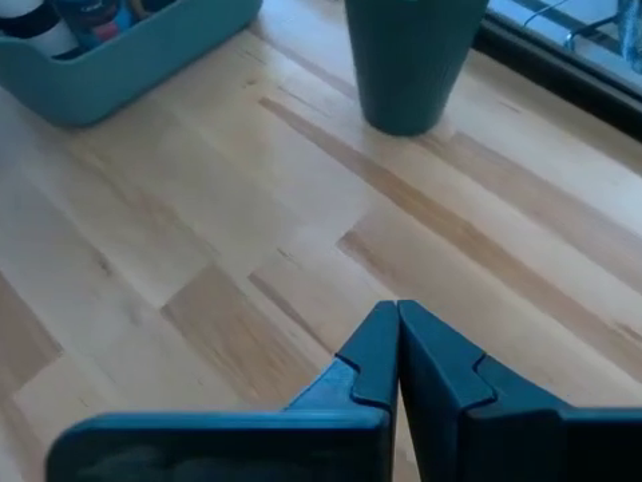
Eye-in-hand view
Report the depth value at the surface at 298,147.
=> 11.0 in
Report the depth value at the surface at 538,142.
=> 10.6 in
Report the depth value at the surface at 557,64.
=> 10.8 in
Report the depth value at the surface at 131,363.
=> 8.9 in
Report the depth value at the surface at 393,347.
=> 3.0 in
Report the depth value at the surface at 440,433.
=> 2.7 in
